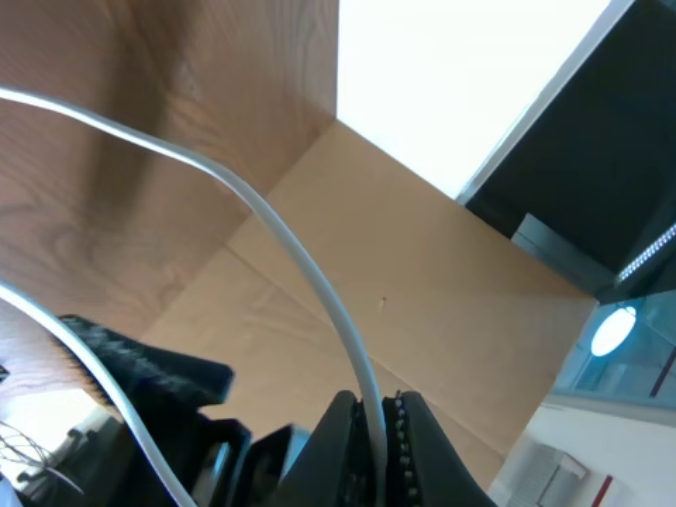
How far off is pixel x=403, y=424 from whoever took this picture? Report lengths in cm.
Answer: 8.1
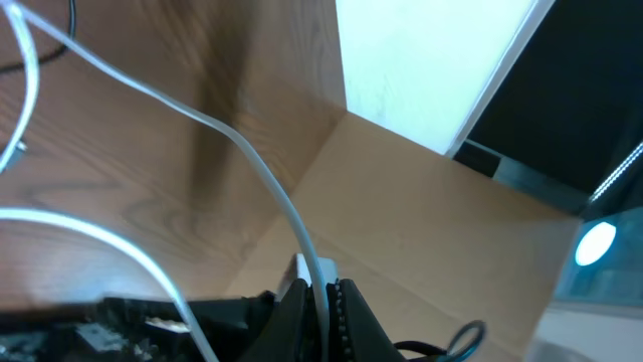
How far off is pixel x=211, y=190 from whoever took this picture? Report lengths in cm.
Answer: 64.5
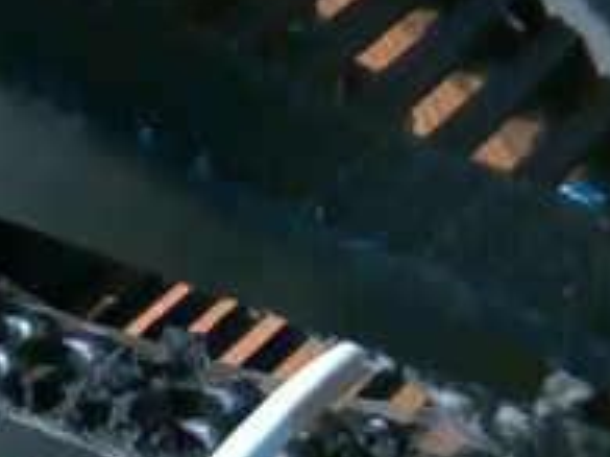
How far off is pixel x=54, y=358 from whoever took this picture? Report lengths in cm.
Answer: 8.7
